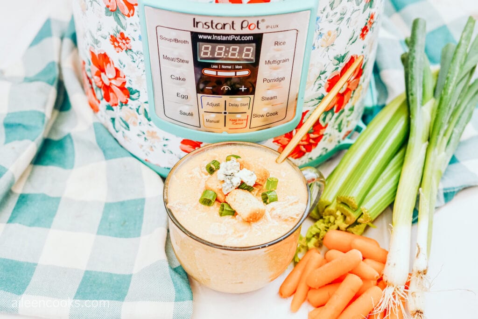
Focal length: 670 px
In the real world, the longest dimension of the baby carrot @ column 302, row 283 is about 52 millimetres.
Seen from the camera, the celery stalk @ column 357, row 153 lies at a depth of 616 millimetres.
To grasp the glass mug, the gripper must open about 116 millimetres.
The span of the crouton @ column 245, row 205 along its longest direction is 30 millimetres.
